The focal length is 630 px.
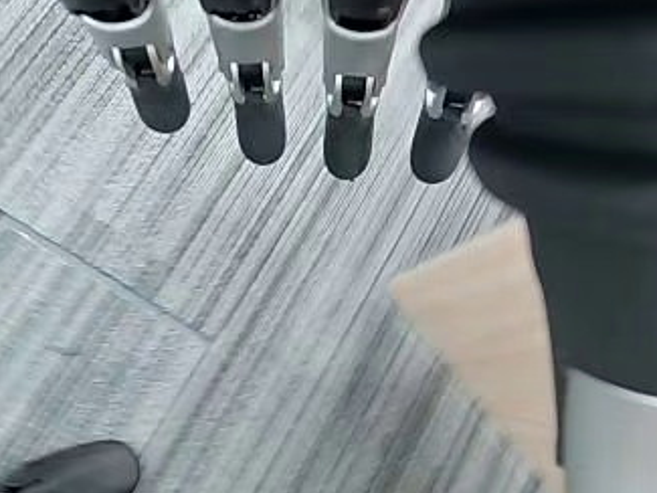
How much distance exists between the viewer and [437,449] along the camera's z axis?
64.8cm

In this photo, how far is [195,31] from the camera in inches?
26.32

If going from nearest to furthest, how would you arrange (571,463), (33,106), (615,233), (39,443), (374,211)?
1. (615,233)
2. (571,463)
3. (39,443)
4. (33,106)
5. (374,211)

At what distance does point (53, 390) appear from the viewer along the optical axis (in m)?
0.541

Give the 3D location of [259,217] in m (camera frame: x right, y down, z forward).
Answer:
(-0.070, -0.028, 0.643)

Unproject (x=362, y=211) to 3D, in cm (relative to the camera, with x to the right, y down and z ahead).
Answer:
(3.6, -3.6, 68.3)

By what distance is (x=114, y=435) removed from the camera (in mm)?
547

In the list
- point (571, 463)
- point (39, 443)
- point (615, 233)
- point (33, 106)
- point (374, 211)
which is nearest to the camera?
point (615, 233)

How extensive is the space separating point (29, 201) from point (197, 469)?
290 mm

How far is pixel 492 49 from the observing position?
65mm

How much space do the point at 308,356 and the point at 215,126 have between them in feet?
0.815

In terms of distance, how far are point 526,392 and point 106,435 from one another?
383mm

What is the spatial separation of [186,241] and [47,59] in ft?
0.690

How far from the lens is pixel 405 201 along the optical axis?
0.702 m

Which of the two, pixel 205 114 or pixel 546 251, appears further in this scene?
pixel 205 114

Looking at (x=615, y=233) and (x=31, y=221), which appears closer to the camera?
(x=615, y=233)

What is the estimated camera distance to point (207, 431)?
57.5cm

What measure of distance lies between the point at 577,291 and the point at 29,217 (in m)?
0.583

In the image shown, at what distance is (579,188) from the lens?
0.212 feet

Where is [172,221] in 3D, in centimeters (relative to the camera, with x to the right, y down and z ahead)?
(-15.1, -2.3, 61.3)

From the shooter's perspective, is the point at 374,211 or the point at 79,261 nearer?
the point at 79,261

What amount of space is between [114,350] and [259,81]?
45.6cm

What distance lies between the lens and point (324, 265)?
653 mm
